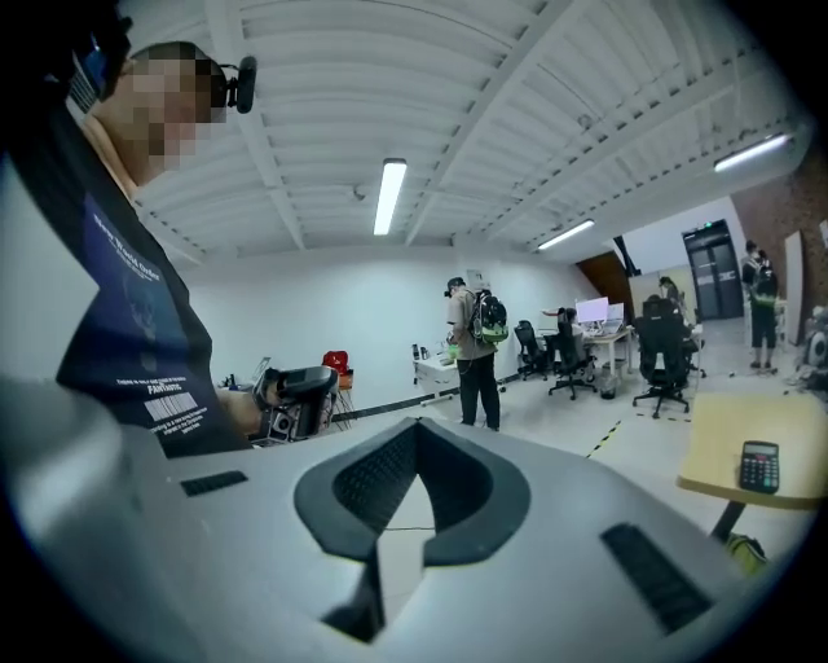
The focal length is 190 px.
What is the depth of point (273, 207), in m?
1.896
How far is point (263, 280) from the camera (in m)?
2.552
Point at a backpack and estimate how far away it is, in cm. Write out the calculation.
Location: (487, 325)
Edges: (471, 316), (506, 316)
Apparent size = 506 - 471 = 35 px
Actual size ≈ 33.0 cm
Depth = focal length * actual size / apparent size = 190 * 33.0 / 35 = 179.1 cm
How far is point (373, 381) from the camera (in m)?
2.899
